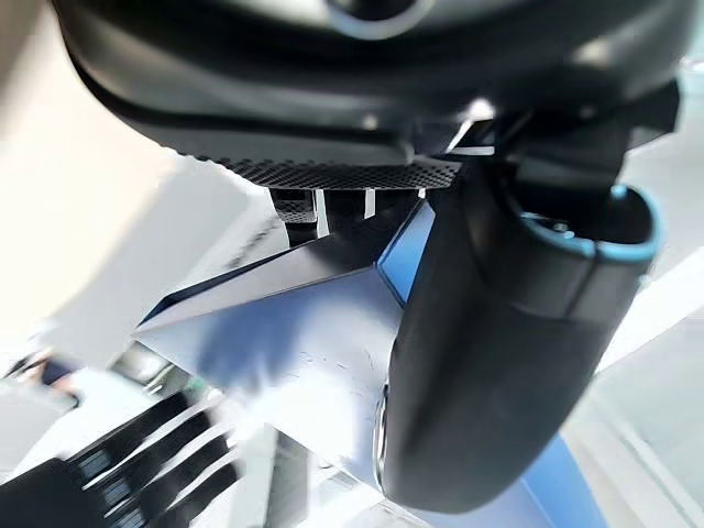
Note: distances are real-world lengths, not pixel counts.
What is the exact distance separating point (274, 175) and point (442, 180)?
3.8 cm

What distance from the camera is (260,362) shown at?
0.469ft

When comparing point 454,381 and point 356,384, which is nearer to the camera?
point 454,381

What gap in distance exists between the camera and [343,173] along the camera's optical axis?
71 millimetres

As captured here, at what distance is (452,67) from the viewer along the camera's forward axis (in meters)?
0.040

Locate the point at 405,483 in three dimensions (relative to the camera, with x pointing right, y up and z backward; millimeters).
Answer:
(9, -48, -79)

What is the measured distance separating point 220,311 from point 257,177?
7.6 cm

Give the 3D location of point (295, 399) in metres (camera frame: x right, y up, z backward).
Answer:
(-0.033, -0.054, -0.151)

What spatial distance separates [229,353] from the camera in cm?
15.3

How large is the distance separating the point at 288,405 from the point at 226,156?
0.126 m

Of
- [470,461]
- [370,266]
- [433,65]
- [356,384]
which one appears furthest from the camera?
[356,384]

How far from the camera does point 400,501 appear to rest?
84mm

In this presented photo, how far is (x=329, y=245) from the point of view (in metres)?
0.109

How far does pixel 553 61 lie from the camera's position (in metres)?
0.039

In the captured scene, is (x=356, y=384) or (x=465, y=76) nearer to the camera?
(x=465, y=76)

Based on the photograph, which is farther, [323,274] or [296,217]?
[296,217]

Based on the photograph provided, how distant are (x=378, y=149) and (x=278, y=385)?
0.126 m

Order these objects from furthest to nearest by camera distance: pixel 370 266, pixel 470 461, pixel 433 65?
pixel 370 266 > pixel 470 461 > pixel 433 65

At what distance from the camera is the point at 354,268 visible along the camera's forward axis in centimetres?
9.0

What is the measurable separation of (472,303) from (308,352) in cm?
8.8

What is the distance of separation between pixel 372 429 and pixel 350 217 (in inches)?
3.47

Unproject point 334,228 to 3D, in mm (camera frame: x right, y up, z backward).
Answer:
(-14, 23, -144)

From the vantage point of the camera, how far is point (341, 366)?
119 millimetres
